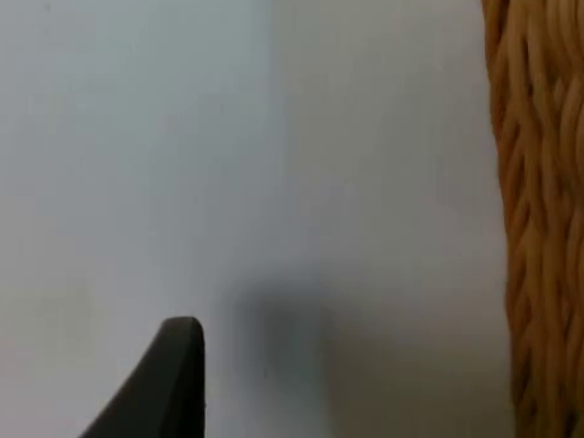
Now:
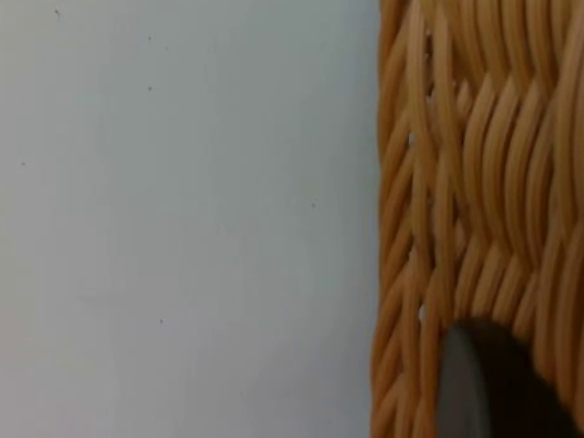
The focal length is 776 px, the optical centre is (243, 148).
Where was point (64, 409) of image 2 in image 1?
out of view
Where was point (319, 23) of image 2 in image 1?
out of view
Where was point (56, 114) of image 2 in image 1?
out of view
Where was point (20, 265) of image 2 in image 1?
out of view
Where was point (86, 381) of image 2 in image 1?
out of view
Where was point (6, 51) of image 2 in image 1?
out of view
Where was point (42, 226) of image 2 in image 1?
out of view
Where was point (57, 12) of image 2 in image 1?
out of view
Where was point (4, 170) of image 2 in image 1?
out of view
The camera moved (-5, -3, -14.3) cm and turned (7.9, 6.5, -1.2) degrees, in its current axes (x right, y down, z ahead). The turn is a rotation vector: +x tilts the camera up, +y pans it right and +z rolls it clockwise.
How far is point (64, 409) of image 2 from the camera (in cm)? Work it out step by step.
Match in image 1: out of view, so can't triangulate
Estimated depth ≈ 23.9 cm
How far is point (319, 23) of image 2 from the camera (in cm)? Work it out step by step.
Match in image 1: out of view, so can't triangulate
Estimated depth ≈ 28.5 cm
